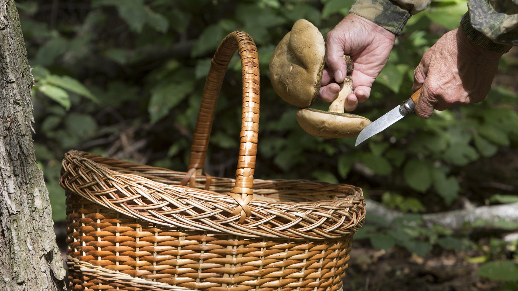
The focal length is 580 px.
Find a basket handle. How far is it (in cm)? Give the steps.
Location: (247, 116)
Edges: (233, 214), (236, 31)
Apparent size = √((236 - 233)² + (214 - 31)²) = 183 px
True size ≈ 25.4 cm
Depth = focal length · true size / apparent size = 580 · 25.4 / 183 = 80.5 cm
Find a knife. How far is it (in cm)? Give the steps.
Location: (389, 118)
Edges: (354, 145), (420, 95)
Apparent size = √((420 - 354)² + (145 - 95)²) = 83 px
True size ≈ 11.2 cm
Depth = focal length · true size / apparent size = 580 · 11.2 / 83 = 78.3 cm
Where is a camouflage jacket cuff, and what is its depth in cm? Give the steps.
Location: (481, 37)
Edges: (460, 22), (505, 52)
Apparent size = √((505 - 460)² + (52 - 22)²) = 54 px
True size ≈ 7.2 cm
Depth = focal length · true size / apparent size = 580 · 7.2 / 54 = 77.3 cm
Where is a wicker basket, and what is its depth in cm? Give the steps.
Location: (207, 215)
Edges: (68, 215), (364, 213)
Apparent size = √((364 - 68)² + (215 - 213)²) = 296 px
True size ≈ 39.6 cm
Depth = focal length · true size / apparent size = 580 · 39.6 / 296 = 77.6 cm
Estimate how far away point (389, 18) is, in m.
0.902
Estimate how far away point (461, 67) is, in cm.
80.7
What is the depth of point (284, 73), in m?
0.832
